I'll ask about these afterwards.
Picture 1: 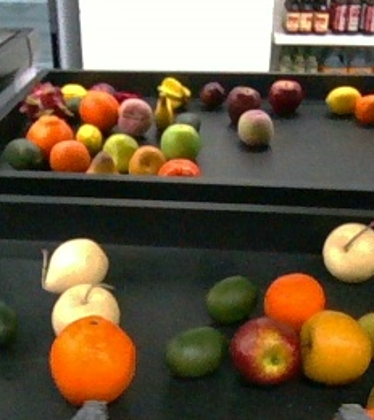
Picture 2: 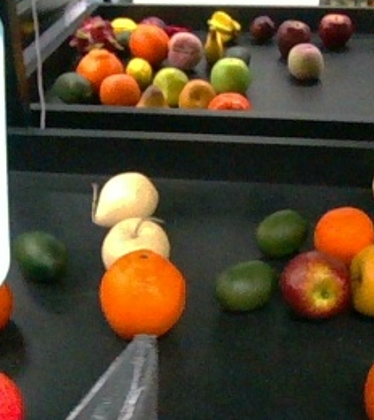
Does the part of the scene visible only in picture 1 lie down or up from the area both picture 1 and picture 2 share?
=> Up.
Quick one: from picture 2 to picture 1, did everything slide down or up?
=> Down.
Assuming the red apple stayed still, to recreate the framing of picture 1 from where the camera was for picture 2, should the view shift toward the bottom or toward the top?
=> Toward the top.
